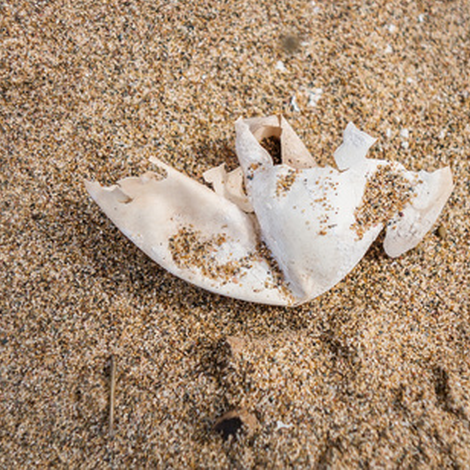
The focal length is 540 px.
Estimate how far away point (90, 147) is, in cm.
9.8
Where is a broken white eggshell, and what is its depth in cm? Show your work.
Location: (275, 214)
Opposite edges: (119, 226), (446, 199)
Apparent size = sqrt((446 - 119)^2 + (226 - 199)^2) = 328 px
True size ≈ 5.3 cm
Depth = focal length * true size / apparent size = 540 * 5.3 / 328 = 8.7 cm
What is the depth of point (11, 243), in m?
0.094
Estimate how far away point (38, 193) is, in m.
0.096
